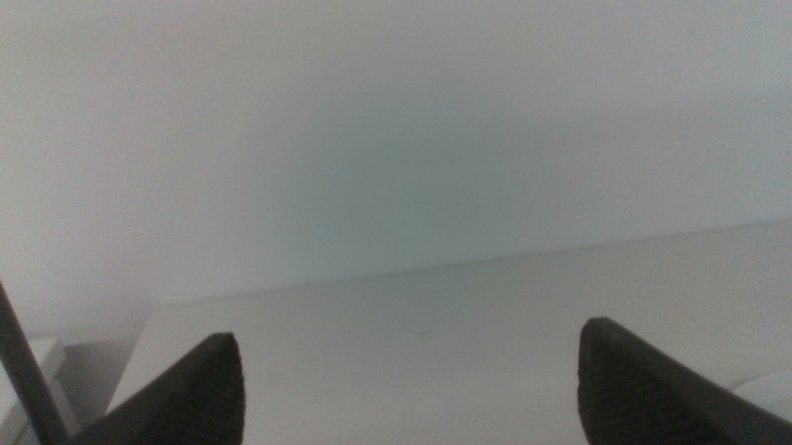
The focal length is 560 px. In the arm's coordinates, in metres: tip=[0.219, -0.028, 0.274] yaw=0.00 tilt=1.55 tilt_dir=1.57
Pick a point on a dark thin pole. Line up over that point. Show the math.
Dark thin pole: at (26, 377)
Going straight down, the gripper lands: below the picture
Error right in the picture ≈ -0.291 m
Error up in the picture ≈ 0.247 m
Picture right, in the arm's axes = (cos(yaw), sin(yaw)) = (cos(0.00), sin(0.00)) = (1.000, 0.000)
Picture up, in the arm's axes = (-sin(yaw), cos(yaw)) = (0.000, 1.000)
Move = error right * picture right + error up * picture up = -0.291 * (1.000, 0.000) + 0.247 * (0.000, 1.000) = (-0.291, 0.247) m
Target = tip + move = (0.219, -0.028) + (-0.291, 0.247) = (-0.072, 0.219) m
Distance to move = sqrt((-0.291)^2 + 0.247^2) = 0.382 m
Lined up already (within 0.02 m)? 0.382 >= 0.02, so no
